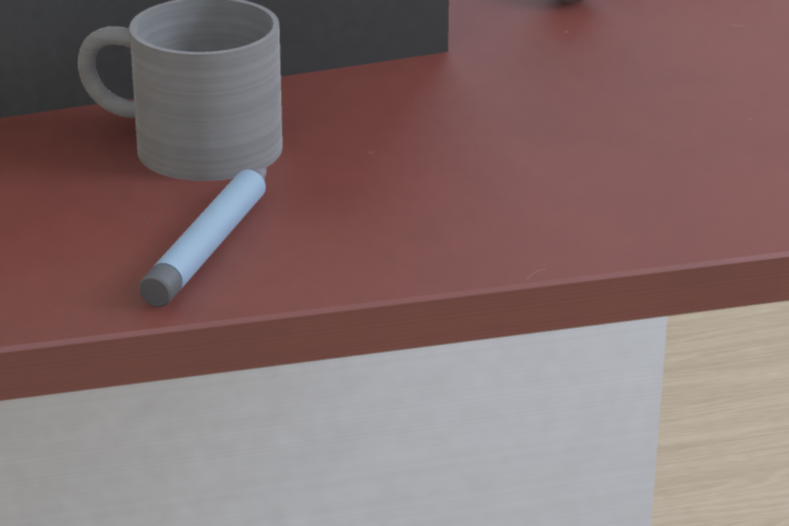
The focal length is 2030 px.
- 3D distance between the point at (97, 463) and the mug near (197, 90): 1.1 meters
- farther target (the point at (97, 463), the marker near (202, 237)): The point at (97, 463)
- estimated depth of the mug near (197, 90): 1.1 meters
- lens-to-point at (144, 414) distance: 2.1 meters
